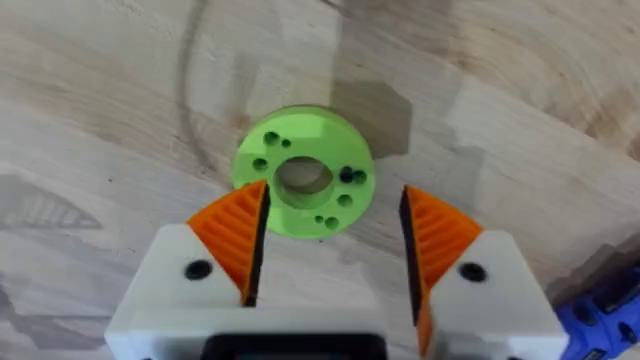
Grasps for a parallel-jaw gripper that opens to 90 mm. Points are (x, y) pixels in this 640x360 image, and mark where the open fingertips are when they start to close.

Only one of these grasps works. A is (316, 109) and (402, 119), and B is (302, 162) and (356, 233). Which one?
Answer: B

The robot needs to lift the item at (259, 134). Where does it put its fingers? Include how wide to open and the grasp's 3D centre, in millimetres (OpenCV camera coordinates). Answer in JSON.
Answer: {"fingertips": [[309, 166], [388, 177]], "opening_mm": 52, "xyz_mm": [16, -2, 239]}

